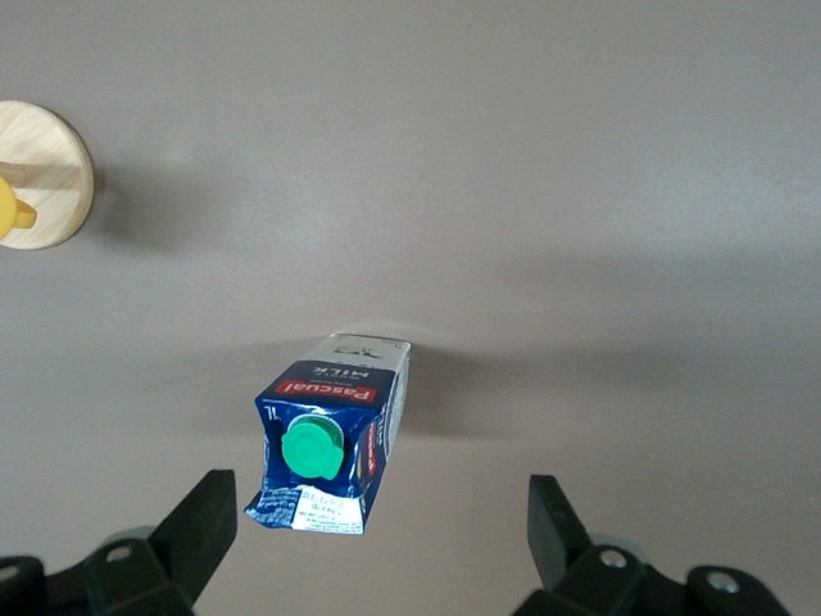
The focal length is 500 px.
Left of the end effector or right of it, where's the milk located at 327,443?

left

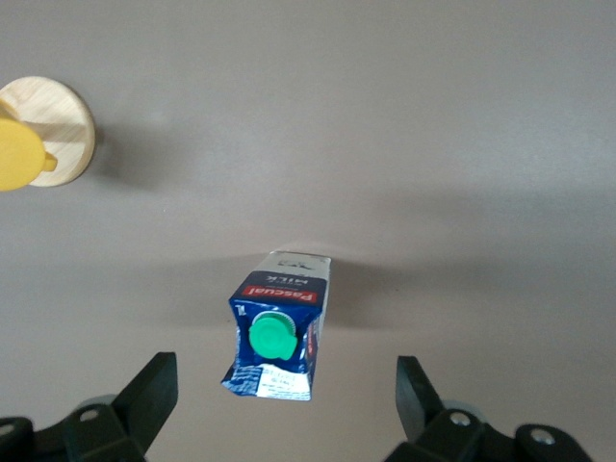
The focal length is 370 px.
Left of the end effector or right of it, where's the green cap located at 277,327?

left

